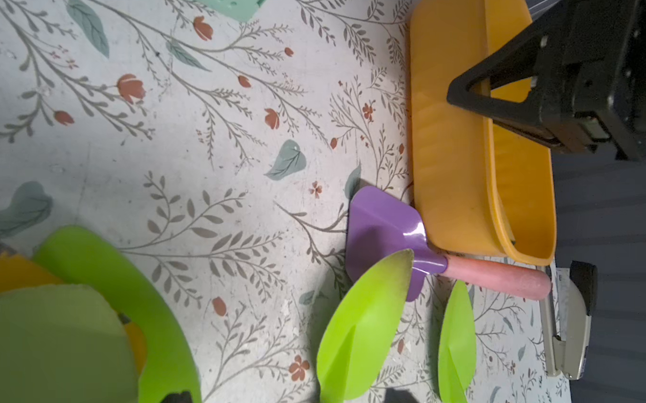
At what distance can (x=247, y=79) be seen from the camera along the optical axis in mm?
180

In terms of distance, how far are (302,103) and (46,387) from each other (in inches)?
7.12

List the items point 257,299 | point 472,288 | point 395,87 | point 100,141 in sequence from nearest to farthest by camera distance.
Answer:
1. point 100,141
2. point 257,299
3. point 395,87
4. point 472,288

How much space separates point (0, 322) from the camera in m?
0.070

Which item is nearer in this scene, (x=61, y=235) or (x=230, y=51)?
(x=61, y=235)

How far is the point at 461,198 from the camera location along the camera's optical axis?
0.810 feet

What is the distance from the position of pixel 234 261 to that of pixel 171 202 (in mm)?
41

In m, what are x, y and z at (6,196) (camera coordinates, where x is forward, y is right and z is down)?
(0.098, -0.110, -0.002)

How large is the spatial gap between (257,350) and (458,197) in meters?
0.176

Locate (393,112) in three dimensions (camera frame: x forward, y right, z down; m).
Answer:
(0.283, 0.056, -0.068)

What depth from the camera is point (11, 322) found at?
0.235 ft

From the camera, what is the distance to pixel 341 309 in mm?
181

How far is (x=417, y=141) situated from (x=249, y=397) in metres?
0.220

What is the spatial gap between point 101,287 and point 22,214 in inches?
1.52

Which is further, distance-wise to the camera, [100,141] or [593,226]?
[593,226]

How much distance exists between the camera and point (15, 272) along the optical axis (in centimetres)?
8.0

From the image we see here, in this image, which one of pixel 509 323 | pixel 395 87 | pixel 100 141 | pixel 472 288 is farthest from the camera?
pixel 509 323

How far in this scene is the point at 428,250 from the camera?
0.875 feet

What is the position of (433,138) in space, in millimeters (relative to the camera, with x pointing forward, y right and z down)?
(270, 85, -45)

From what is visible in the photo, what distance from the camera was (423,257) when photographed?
0.257m

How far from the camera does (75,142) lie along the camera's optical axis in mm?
116

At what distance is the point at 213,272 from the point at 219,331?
27 millimetres

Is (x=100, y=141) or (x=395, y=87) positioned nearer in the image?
(x=100, y=141)
